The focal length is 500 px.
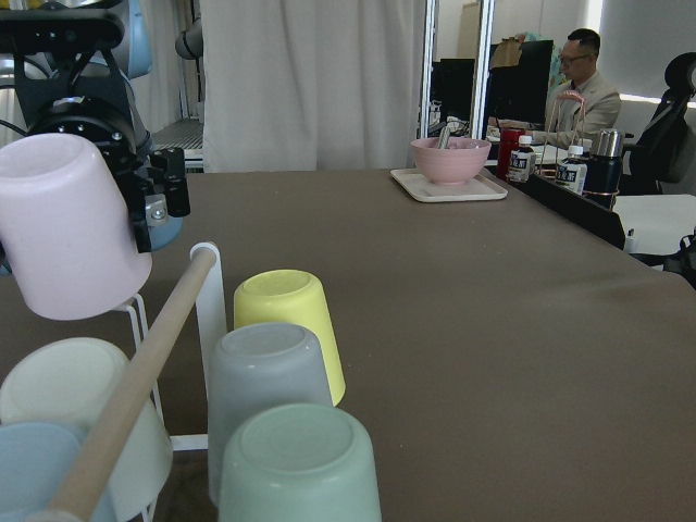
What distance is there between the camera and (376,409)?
1.492 feet

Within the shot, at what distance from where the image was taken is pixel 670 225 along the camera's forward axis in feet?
4.132

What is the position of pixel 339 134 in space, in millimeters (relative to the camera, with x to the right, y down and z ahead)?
(-38, -493, 1979)

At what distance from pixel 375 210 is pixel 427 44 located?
3.615 ft

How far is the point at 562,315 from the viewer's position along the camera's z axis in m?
0.616

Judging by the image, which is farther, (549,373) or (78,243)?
(549,373)

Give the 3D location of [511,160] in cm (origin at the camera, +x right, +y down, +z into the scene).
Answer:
(41.5, -25.3, 128.6)

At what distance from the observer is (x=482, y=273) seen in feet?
2.430

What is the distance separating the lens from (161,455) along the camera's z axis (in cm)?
24.2

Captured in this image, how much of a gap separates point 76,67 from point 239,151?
1.637 metres

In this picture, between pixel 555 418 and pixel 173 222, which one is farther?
pixel 555 418

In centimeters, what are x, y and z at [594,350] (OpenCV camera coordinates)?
(26.4, 9.9, 54.2)

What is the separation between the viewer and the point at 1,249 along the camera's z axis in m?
0.284

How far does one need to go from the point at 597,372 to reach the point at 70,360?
18.55 inches

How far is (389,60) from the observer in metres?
1.886

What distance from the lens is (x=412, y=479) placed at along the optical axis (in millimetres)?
380

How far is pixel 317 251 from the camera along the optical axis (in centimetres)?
83.1

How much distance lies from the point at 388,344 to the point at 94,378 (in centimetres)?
37.0

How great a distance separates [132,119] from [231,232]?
0.530 m

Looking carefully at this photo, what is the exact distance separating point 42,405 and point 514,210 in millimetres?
971

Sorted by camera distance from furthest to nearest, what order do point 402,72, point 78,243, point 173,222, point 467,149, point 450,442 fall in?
1. point 402,72
2. point 467,149
3. point 450,442
4. point 173,222
5. point 78,243

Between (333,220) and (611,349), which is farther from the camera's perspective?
(333,220)

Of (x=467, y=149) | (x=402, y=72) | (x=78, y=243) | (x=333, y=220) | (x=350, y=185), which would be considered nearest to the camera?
(x=78, y=243)
